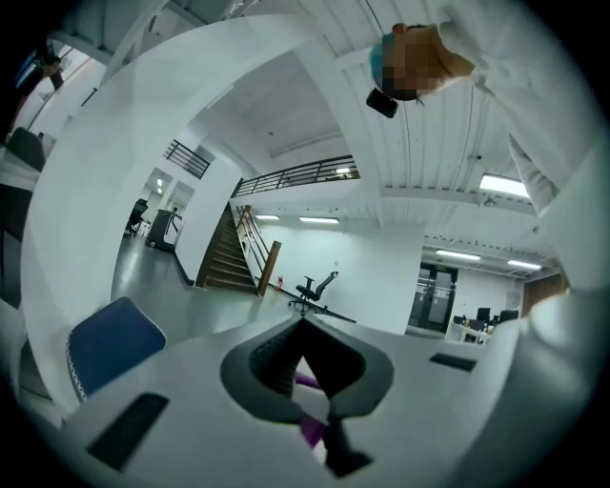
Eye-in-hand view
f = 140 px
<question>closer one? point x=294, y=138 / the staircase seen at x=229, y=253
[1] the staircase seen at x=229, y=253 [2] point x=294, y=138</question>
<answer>[1]</answer>
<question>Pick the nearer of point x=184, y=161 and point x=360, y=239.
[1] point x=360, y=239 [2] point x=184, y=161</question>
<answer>[1]</answer>
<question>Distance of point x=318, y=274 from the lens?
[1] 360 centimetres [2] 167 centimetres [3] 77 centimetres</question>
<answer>[1]</answer>
